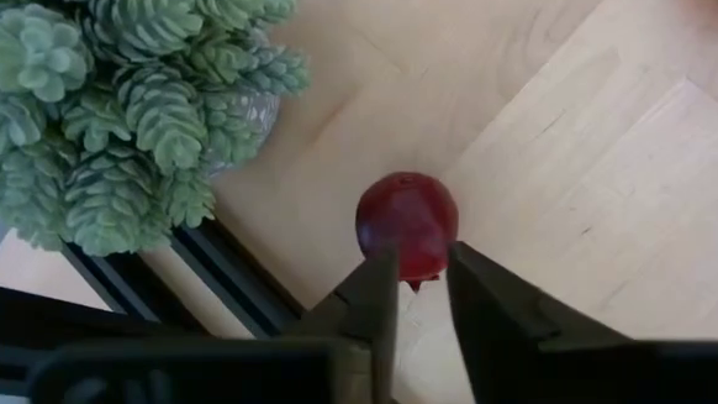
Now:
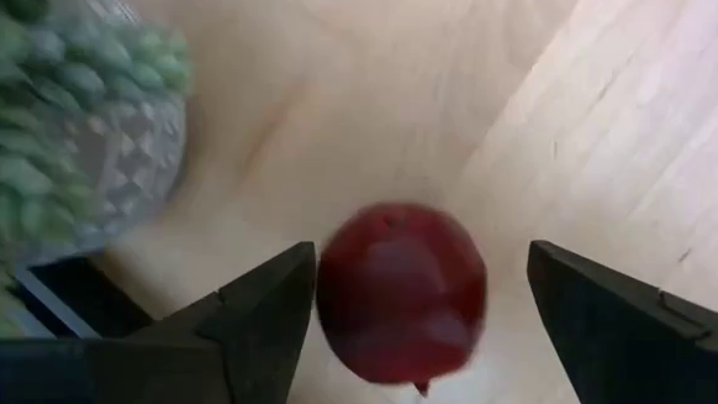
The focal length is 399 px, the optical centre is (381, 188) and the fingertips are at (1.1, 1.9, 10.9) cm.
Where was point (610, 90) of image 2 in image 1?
[558, 121]
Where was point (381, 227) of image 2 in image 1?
[400, 185]
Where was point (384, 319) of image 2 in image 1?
[395, 235]
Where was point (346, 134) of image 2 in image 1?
[383, 125]
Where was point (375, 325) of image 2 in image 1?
[390, 238]
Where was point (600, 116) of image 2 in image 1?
[549, 136]
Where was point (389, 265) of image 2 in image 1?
[401, 206]
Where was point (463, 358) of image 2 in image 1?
[439, 265]
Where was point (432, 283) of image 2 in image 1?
[425, 220]
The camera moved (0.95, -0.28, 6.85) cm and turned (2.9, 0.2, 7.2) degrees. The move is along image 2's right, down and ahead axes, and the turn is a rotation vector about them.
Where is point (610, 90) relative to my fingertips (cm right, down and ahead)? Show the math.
Match in image 1: (558, 121)
Lens distortion: small
Corrected for the turn = (558, 121) rotated by (-2.9, -0.2, -7.2) degrees = (546, 120)
Shift in x = 546 - 610 = -64 px
Pixels from centre = 546 - 381 = 165 px
Depth = (focal length * move right - pixels from centre * move ahead) / shift = (399 * 0.95 - 165 * 6.85) / (-64) = (379.05 - 1130.25) / (-64) = -751.2 / (-64) = 11.7 cm
Right of the camera = (x - centre x) * depth / focal length = (610 - 381) * 11.7 / 399 = 6.7 cm
Down from the camera = (y - centre y) * depth / focal length = (90 - 188) * 11.7 / 399 = -2.9 cm
From the fingertips = (right, down, depth) - fingertips = (6.7, -2.9, 11.7) - (1.1, 1.9, 10.9) = (5.6, -4.8, 0.8) cm
If I closed now, would that point be between the fingertips? no
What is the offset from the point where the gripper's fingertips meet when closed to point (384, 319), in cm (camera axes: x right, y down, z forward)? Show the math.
Match in image 1: (395, 235)
Lens distortion: small
Corrected for the turn = (395, 235) rotated by (-2.9, -0.2, -7.2) degrees = (401, 253)
Shift in y = 253 - 319 = -66 px
Pixels from centre = 253 - 188 = 65 px
Depth = (focal length * move down - pixels from centre * move ahead) / shift = (399 * (-0.28) - 65 * 6.85) / (-66) = (-111.72 - 445.25) / (-66) = -556.97 / (-66) = 8.4 cm
Right of the camera = (x - centre x) * depth / focal length = (384 - 381) * 8.4 / 399 = 0.1 cm
Down from the camera = (y - centre y) * depth / focal length = (319 - 188) * 8.4 / 399 = 2.8 cm
From the fingertips = (right, down, depth) - fingertips = (0.1, 2.8, 8.4) - (1.1, 1.9, 10.9) = (-1.0, 0.9, -2.5) cm
If I closed now, would that point be between the fingertips? maybe
